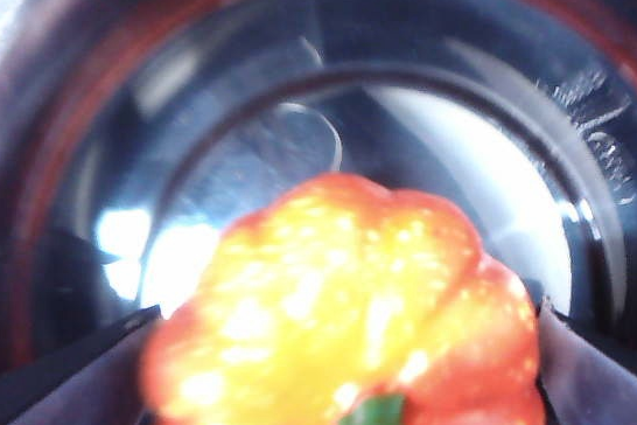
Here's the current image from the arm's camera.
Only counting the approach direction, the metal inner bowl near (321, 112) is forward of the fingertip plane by 41 mm.
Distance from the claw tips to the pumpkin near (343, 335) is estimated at 46 mm.
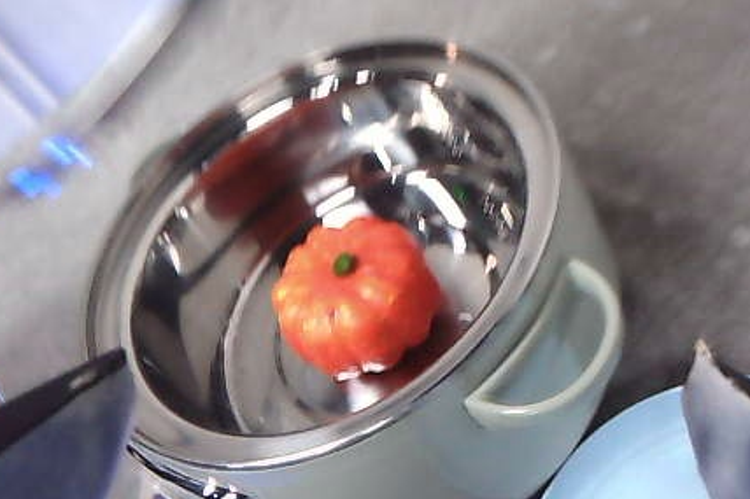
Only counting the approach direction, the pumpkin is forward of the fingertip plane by 211 mm.
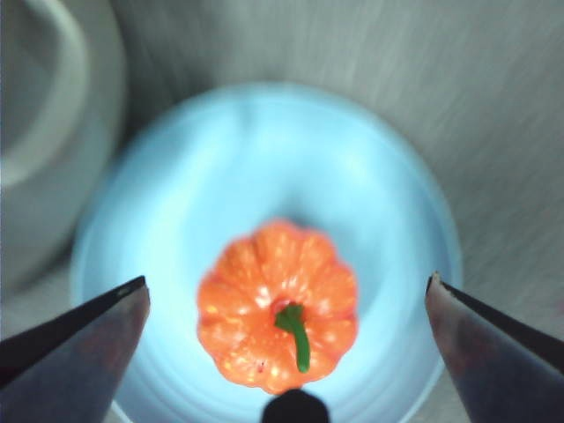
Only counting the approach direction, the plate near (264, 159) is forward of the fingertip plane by 119 mm.
